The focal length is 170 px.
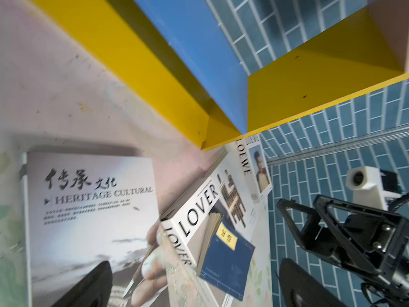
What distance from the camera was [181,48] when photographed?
28.0 centimetres

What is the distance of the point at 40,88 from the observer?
0.24m

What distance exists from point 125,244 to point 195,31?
35.6 cm

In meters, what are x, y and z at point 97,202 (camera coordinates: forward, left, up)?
(0.220, 0.146, -0.062)

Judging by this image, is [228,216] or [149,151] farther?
[228,216]

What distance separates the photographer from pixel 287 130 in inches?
32.14

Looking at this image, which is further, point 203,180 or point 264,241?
point 264,241

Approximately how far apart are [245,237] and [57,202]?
20.28 inches

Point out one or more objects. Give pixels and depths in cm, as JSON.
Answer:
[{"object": "brown-bar book", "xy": [234, 202], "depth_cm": 53.9}]

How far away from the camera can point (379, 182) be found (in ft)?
0.77

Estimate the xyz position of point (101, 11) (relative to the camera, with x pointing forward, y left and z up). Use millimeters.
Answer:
(337, 197, 250)

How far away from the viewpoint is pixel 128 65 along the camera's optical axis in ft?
1.18

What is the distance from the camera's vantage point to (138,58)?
0.38 metres

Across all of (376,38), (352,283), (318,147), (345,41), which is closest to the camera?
(376,38)

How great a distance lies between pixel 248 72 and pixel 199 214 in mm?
473

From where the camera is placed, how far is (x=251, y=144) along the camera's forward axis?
28.38 inches

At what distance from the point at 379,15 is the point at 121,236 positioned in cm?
55.9

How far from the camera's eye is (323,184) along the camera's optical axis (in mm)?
806
